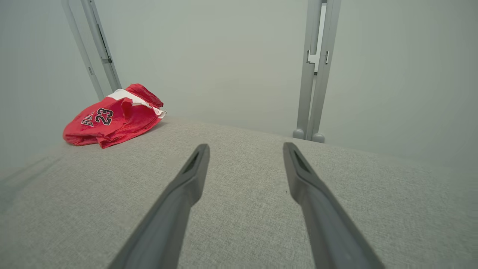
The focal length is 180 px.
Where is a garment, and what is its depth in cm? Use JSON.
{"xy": [120, 118], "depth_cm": 42.1}
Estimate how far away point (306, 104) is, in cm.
62.7
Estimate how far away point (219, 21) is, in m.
0.63
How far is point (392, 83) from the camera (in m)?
0.49
